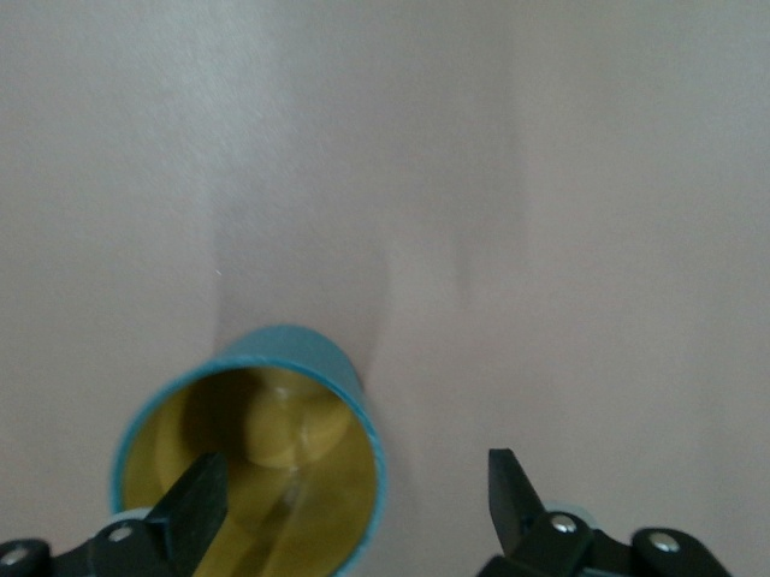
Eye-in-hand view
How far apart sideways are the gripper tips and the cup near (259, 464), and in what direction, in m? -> 0.052 to the left
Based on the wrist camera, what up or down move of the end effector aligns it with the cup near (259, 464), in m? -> 0.033 down
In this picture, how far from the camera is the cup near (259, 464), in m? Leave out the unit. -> 0.228
